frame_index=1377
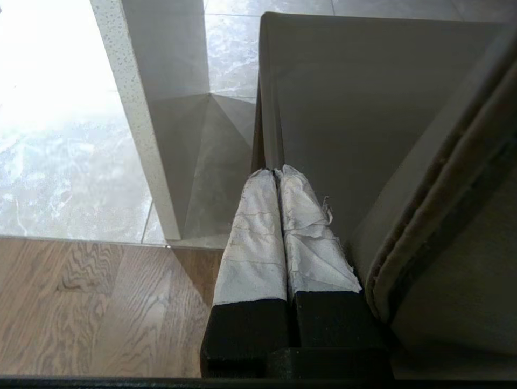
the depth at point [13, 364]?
69.6 cm
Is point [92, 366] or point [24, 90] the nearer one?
Point [92, 366]
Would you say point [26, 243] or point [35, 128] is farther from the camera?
Point [35, 128]
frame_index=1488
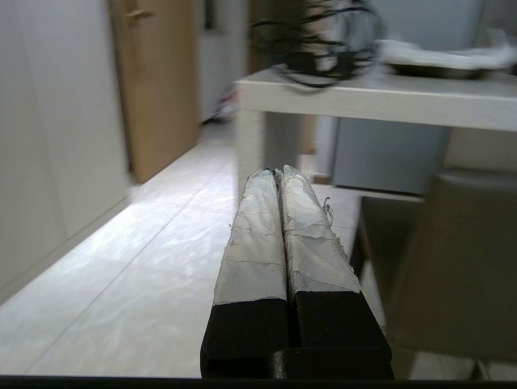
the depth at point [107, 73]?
174.4 cm
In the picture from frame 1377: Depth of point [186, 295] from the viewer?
81.1 cm
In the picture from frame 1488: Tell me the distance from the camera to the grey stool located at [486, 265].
41.7 cm
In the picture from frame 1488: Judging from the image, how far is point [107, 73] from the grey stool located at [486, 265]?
181.7 cm
